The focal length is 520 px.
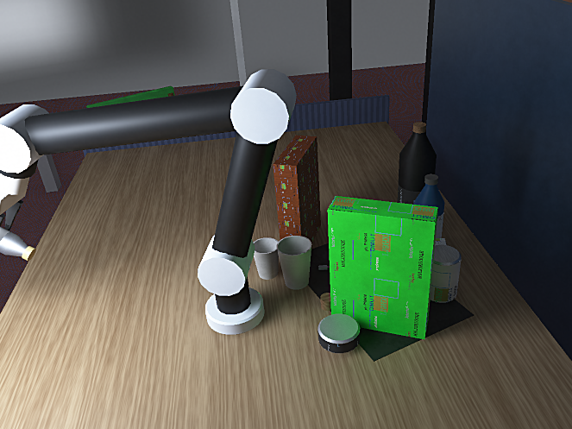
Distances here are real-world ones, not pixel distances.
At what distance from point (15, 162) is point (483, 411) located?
94.7 cm

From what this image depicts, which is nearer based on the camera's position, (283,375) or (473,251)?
(283,375)

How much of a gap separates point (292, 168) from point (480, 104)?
30.61 inches

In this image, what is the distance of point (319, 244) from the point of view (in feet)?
4.475

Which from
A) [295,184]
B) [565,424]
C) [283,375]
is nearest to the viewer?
[565,424]

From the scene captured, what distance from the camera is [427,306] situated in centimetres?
100.2

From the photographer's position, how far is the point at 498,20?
1.439 metres

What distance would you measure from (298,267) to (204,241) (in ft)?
1.172

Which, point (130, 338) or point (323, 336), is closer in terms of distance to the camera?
point (323, 336)

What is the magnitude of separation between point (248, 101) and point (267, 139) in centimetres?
7.1

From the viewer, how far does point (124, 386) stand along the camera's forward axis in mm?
1006

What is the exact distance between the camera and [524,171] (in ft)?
4.574

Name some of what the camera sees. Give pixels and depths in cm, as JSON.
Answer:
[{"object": "bottle", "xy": [1, 241], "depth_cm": 110.8}, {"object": "cup", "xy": [295, 263], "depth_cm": 116.2}, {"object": "can", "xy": [339, 333], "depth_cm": 103.1}]

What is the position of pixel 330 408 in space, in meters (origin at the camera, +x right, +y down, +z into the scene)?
(0.079, 0.346, 0.925)

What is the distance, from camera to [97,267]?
4.432 feet

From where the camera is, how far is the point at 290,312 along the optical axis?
3.772ft

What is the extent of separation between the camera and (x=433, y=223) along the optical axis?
2.967ft

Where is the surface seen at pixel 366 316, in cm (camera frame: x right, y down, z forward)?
(16.6, 21.0, 106.8)
